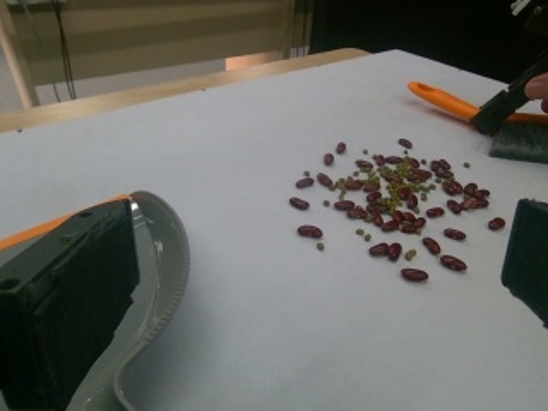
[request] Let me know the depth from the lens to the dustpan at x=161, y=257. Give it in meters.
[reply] 0.223 m
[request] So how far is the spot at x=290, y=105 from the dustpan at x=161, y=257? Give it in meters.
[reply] 0.276 m
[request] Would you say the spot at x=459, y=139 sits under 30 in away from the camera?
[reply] Yes
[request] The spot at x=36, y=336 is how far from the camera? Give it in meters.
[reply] 0.058 m
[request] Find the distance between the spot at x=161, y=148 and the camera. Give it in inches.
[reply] 13.5 in
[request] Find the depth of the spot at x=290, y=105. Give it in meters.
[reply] 0.438 m
